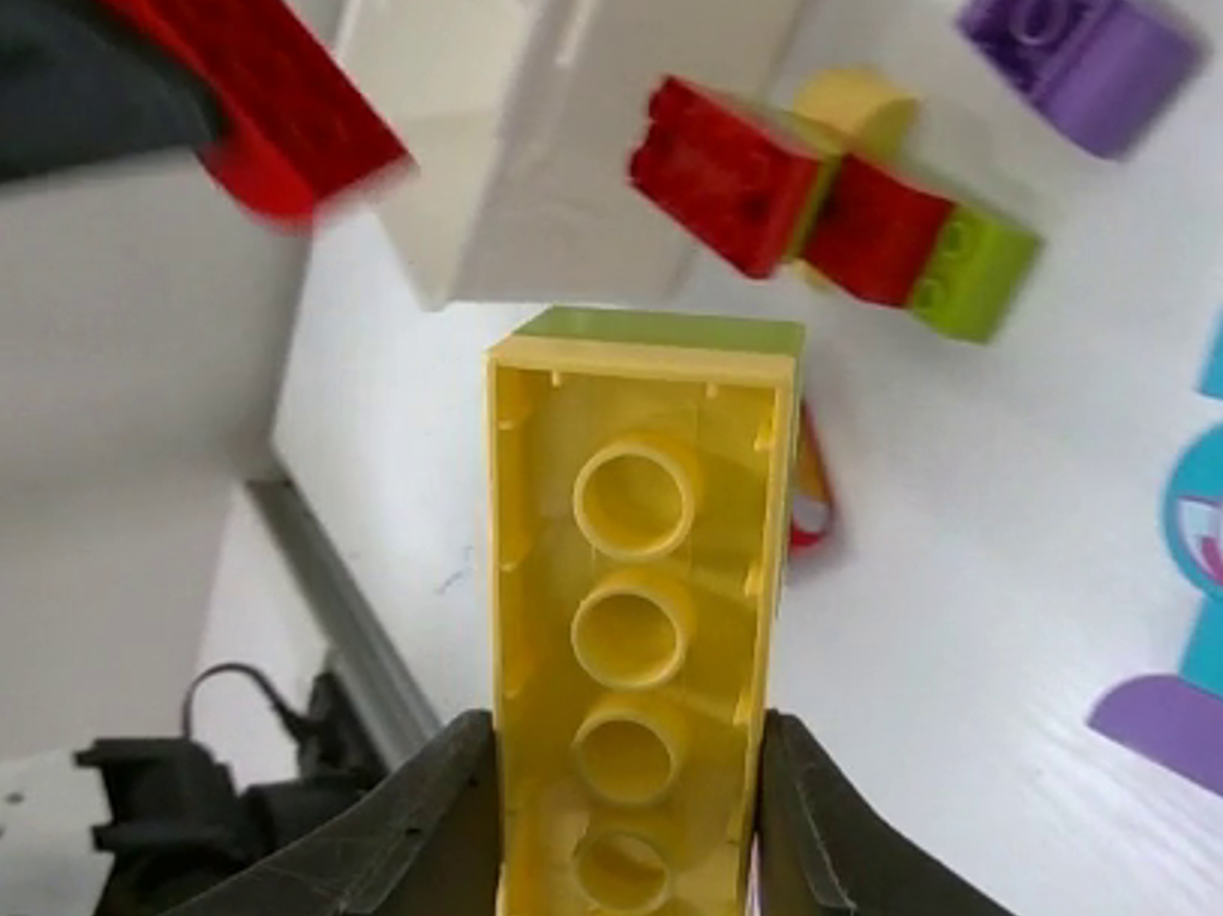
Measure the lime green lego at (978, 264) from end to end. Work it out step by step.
Actual size ≈ 3.3 cm
Edge pixels: (943, 335), (1002, 217)
Apparent size = √((1002 − 943)² + (335 − 217)²) = 132 px
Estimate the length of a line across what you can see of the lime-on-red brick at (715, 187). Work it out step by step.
Actual size ≈ 3.1 cm
Edge pixels: (694, 233), (750, 116)
Apparent size = √((750 − 694)² + (233 − 116)²) = 130 px
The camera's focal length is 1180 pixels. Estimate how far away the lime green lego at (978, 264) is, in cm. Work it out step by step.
Distance = focal length × actual size / apparent size = 1180 × 3.3 / 132 = 29.5 cm
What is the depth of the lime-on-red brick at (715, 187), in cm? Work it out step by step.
Distance = focal length × actual size / apparent size = 1180 × 3.1 / 130 = 28.1 cm
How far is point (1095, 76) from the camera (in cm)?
27.7
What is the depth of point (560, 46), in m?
0.343
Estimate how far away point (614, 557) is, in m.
0.128
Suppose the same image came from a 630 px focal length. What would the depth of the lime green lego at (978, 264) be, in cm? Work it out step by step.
Distance = focal length × actual size / apparent size = 630 × 3.3 / 132 = 15.8 cm
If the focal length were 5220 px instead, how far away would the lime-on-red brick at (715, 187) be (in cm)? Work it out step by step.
Distance = focal length × actual size / apparent size = 5220 × 3.1 / 130 = 124.5 cm
